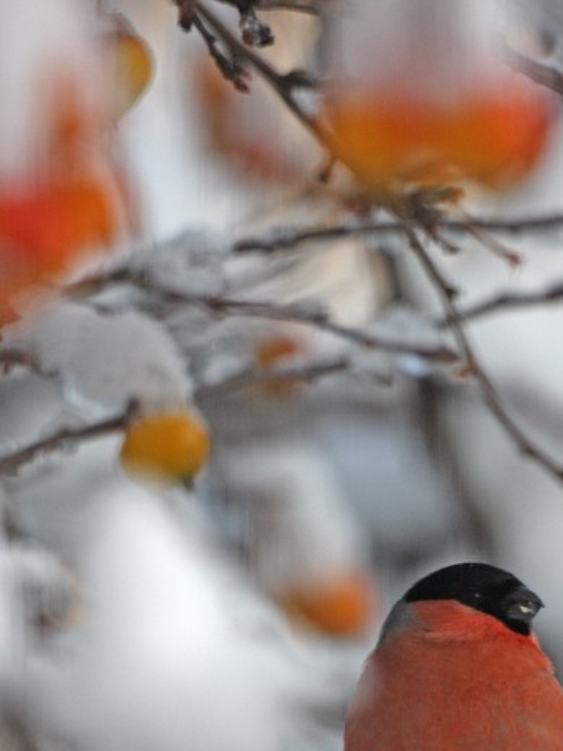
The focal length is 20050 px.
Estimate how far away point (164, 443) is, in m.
5.91
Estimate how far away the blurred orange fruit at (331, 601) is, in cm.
613.3
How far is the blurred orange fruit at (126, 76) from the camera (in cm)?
588.7
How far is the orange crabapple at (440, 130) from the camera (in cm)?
589.3
